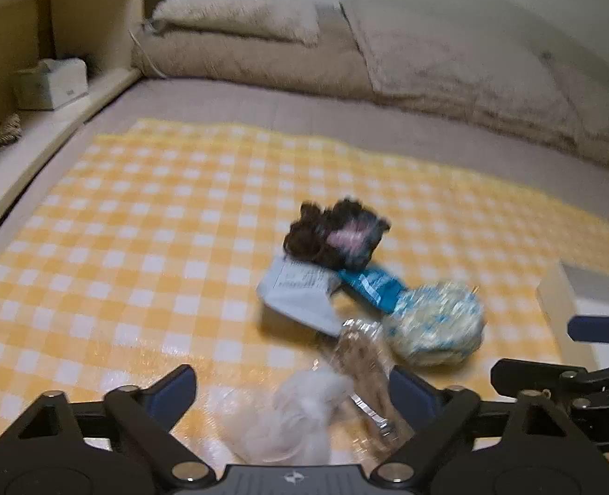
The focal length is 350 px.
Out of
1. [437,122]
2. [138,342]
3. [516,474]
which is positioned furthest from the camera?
[437,122]

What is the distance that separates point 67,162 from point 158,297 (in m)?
0.283

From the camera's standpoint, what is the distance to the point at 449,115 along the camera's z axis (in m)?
0.755

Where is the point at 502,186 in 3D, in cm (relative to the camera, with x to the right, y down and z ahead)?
(34.4, -11.6, 53.1)

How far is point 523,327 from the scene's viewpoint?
312mm

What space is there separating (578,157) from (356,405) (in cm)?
109.3

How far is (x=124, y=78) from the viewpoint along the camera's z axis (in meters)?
0.598

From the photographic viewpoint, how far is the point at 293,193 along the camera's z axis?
41.3cm

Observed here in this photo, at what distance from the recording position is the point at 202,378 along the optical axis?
0.219 meters

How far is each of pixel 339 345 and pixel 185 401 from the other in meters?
0.162

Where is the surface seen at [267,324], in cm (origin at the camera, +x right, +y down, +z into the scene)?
(-2.8, 6.0, 26.6)

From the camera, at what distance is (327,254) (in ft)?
0.992

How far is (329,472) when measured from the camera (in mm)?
57

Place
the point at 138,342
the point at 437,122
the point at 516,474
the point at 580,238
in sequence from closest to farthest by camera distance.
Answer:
the point at 516,474, the point at 138,342, the point at 580,238, the point at 437,122

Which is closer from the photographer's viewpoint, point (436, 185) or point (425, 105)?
point (436, 185)

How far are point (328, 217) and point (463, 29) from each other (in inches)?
36.23

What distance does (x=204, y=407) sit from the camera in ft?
0.668

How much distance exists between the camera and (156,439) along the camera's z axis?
2.55 inches

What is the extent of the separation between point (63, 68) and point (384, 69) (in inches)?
25.79

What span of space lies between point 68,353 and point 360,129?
57.1 cm

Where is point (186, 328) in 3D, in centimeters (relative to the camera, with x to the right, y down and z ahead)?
(-8.9, 6.0, 24.7)

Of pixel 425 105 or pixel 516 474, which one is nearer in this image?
pixel 516 474

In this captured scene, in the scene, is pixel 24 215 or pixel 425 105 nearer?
pixel 24 215
